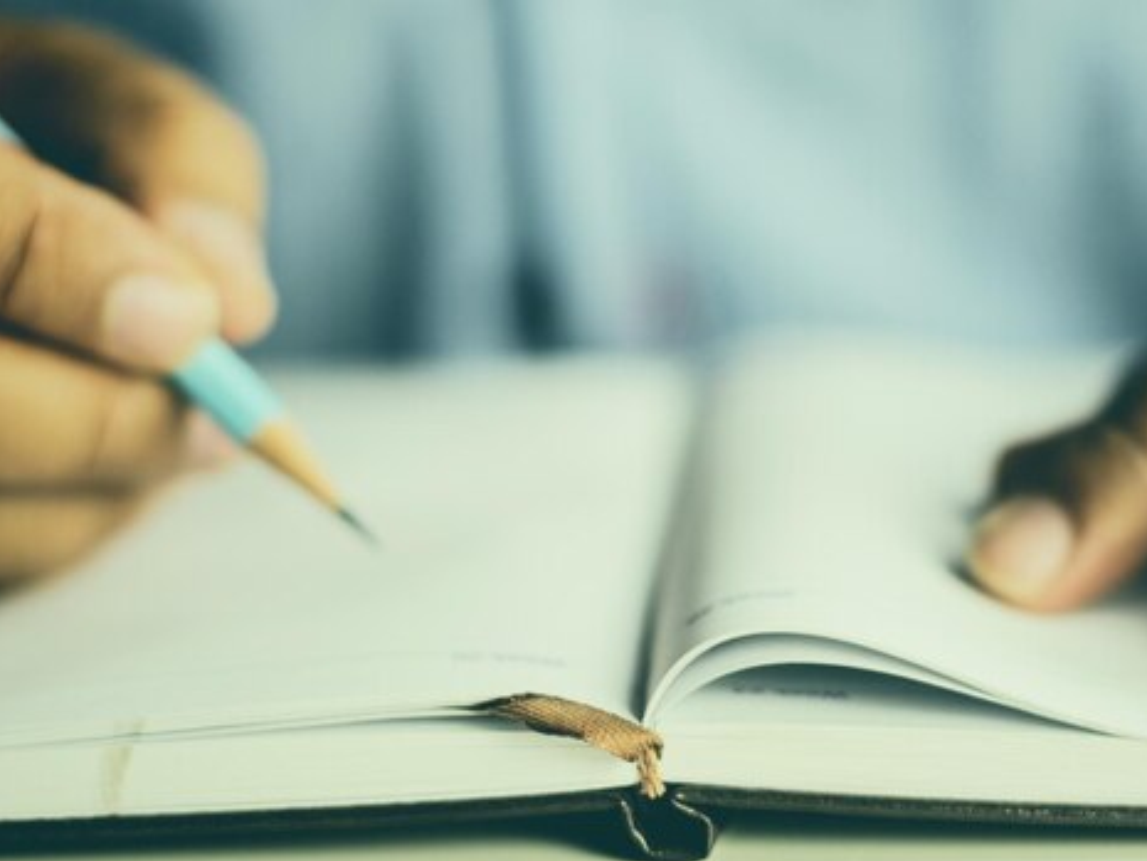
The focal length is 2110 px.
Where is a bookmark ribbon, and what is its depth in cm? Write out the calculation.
Position in the image: (588, 731)
Edge pixels: (479, 704), (659, 761)
Apparent span = √((659 − 479)² + (761 − 704)²) = 189 px
Real span ≈ 2.0 cm
Distance from the camera = focal length × real span ÷ apparent span = 2110 × 2.0 ÷ 189 = 22.3 cm
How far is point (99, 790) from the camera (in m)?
0.23
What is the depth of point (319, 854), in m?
0.23
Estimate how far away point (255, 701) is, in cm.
22.8
